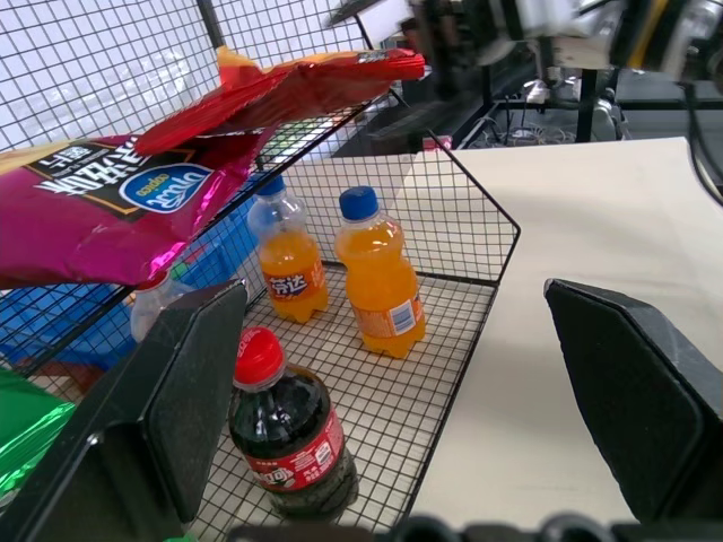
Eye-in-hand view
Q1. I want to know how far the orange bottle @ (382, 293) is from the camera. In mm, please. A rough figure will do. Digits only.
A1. 352

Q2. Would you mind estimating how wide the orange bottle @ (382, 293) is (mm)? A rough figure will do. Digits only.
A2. 55

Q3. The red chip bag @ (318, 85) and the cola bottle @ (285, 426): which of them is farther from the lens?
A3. cola bottle

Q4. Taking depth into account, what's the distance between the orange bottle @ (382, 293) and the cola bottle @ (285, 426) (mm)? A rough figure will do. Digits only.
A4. 142

